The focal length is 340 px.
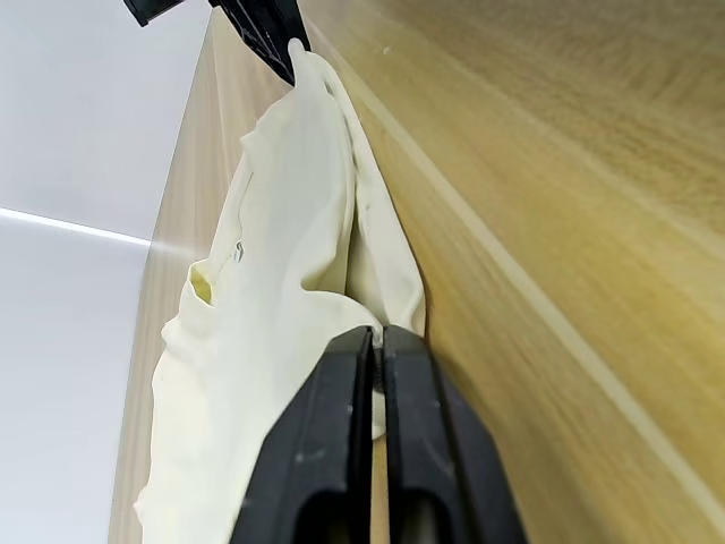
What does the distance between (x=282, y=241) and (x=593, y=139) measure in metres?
0.131

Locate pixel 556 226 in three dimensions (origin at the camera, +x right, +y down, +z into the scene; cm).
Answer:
(4.7, -1.7, 8.5)

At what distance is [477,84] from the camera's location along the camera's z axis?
11.2 cm

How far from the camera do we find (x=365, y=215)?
0.125 m

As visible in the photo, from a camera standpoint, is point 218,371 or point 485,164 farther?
point 218,371

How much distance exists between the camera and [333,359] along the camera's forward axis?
0.248 ft

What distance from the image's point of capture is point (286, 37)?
0.708ft

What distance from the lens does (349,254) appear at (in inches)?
5.15

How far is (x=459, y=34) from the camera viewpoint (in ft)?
0.402

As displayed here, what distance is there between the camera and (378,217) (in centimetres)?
12.2

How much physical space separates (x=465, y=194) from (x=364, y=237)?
1.47 inches

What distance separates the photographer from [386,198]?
0.124 metres

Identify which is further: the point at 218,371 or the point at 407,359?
the point at 218,371

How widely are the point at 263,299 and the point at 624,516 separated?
16.2 cm

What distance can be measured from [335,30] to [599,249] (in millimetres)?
202

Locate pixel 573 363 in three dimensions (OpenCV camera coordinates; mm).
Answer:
(47, 16, 78)

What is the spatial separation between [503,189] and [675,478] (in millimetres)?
75

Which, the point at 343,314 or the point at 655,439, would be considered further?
the point at 343,314

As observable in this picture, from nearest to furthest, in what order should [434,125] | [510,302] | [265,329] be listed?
[510,302] < [434,125] < [265,329]

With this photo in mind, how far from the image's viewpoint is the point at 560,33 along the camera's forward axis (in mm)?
93

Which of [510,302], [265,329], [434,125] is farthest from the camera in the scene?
[265,329]

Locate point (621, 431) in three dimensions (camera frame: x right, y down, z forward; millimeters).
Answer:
(52, 28, 70)

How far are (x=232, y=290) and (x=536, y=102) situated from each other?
0.674 ft
